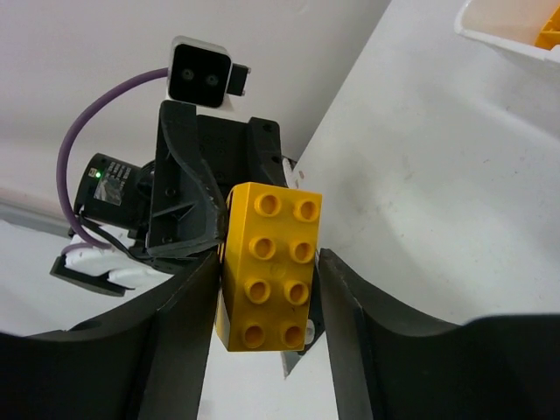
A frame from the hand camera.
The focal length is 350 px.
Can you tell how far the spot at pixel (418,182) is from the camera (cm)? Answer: 33.8 centimeters
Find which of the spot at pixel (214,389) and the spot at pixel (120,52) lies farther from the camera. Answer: the spot at pixel (214,389)
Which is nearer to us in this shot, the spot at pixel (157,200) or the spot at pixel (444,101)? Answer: the spot at pixel (157,200)
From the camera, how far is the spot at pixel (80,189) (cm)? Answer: 27.1 centimeters
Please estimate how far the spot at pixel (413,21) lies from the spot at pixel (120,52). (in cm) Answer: 45.2 centimeters
